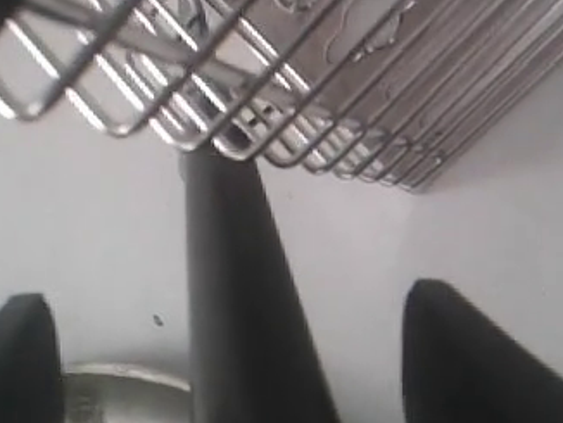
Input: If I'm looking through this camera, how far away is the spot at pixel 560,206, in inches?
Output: Close to 9.9 in.
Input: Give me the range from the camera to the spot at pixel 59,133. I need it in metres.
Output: About 0.308 m.
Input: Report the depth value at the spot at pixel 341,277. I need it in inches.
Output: Depth: 10.5 in.
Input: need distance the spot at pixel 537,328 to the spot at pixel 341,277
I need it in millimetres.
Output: roughly 58 mm
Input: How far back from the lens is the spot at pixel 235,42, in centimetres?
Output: About 29.0 cm.
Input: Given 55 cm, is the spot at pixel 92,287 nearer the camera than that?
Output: yes
